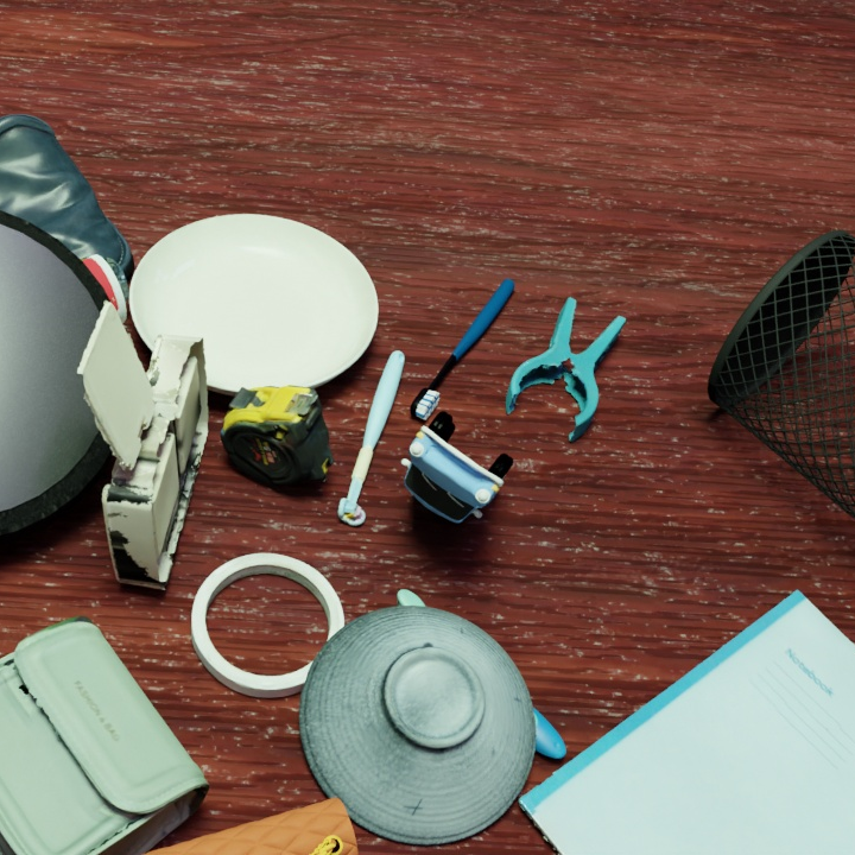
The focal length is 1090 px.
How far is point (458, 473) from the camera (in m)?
0.65
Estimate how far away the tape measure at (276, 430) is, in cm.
71.8
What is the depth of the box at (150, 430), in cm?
65.1
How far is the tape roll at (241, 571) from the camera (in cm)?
66.5
